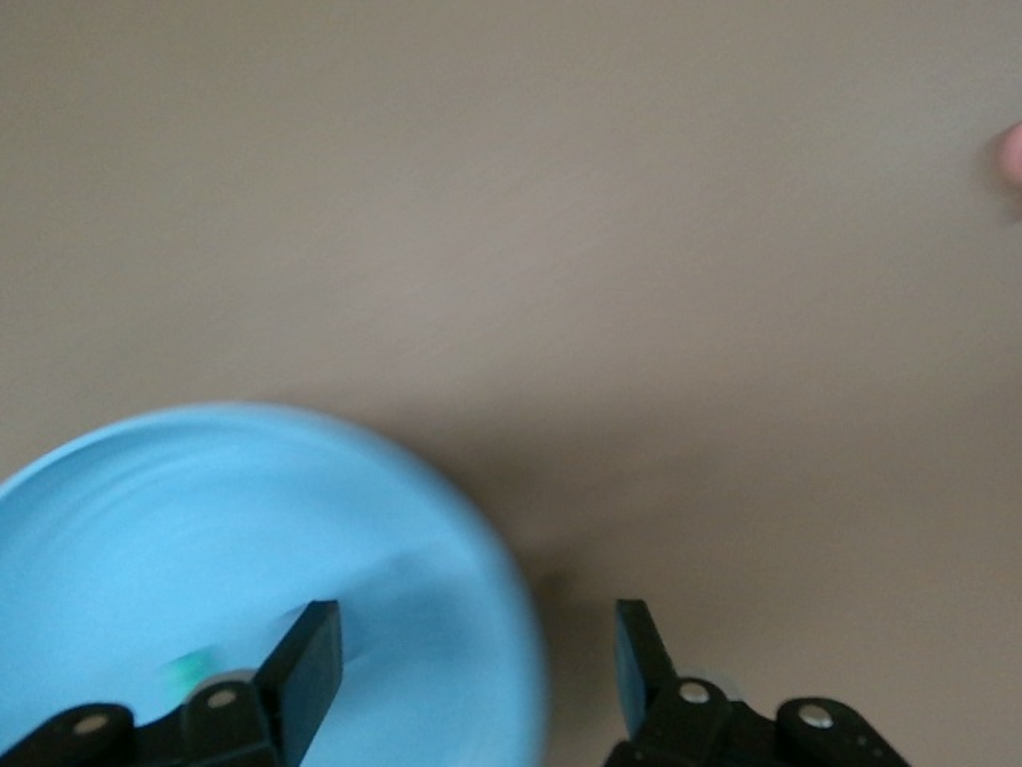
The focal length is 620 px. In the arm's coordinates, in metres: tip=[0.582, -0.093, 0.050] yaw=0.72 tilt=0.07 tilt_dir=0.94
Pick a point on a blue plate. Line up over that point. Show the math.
Blue plate: at (241, 512)
Where the gripper would land: (476, 575)
Offset right in the image ≈ -0.079 m
Offset up in the image ≈ 0.019 m
Image right, in the arm's axes = (cos(yaw), sin(yaw)) = (cos(0.72), sin(0.72)) = (0.752, 0.659)
Image up, in the arm's axes = (-sin(yaw), cos(yaw)) = (-0.659, 0.752)
Move = offset right * image right + offset up * image up = -0.079 * (0.752, 0.659) + 0.019 * (-0.659, 0.752) = (-0.072, -0.038) m
Goal = tip + move = (0.582, -0.093) + (-0.072, -0.038) = (0.510, -0.131) m
Length of the move = sqrt((-0.072)^2 + (-0.038)^2) = 0.081 m
Lined up already (within 0.02 m)? 0.081 >= 0.02, so no
